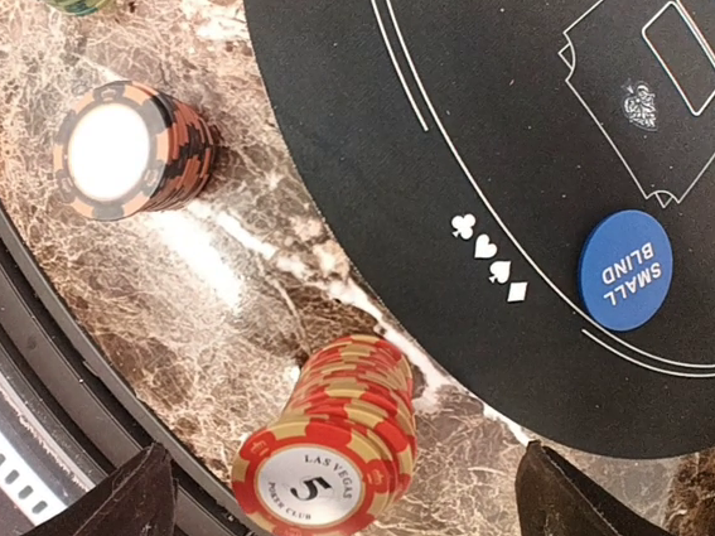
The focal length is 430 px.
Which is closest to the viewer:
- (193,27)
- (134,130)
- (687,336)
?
(134,130)

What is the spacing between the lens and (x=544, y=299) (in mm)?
153

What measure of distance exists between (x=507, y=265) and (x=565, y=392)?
6.2 cm

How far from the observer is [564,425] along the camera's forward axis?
0.535 ft

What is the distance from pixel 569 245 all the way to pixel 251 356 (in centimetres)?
12.6

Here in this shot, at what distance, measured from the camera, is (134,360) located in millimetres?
153

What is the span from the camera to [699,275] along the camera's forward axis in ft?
0.510

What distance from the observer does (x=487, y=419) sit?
0.163 m

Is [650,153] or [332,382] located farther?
[650,153]

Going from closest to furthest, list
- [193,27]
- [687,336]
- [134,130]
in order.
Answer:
[134,130] → [193,27] → [687,336]

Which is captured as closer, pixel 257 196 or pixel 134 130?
pixel 134 130

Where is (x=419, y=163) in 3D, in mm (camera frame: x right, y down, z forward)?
(21, -35, 143)

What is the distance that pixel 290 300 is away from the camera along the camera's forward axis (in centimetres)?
15.1

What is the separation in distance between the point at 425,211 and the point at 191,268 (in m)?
0.086

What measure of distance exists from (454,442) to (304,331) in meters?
0.077

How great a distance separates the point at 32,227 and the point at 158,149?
89 millimetres

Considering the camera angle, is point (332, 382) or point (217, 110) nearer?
point (332, 382)

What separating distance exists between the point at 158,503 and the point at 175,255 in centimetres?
9.0

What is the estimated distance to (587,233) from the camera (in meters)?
0.149

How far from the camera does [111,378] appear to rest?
6.04 inches

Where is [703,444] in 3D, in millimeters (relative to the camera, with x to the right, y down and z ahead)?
(191, 98, 172)

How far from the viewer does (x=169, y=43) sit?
0.438ft

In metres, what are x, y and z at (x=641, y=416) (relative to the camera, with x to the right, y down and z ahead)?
(0.133, 0.070, 0.165)
